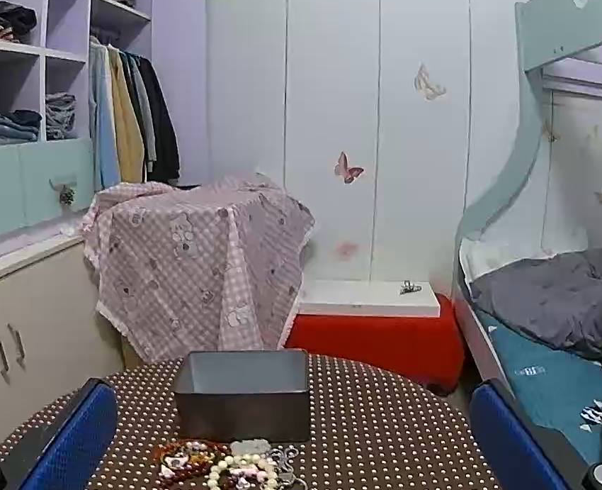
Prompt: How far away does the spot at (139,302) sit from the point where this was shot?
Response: I'd estimate 1.282 m.

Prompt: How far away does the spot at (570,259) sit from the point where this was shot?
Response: I'd estimate 1.456 m.

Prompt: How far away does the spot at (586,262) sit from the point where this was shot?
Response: I'd estimate 1.408 m.

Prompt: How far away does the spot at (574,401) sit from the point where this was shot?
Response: I'd estimate 0.885 m.

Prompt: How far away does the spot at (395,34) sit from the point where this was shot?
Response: I'd estimate 1.668 m.

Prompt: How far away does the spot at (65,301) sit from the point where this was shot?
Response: I'd estimate 1.101 m.

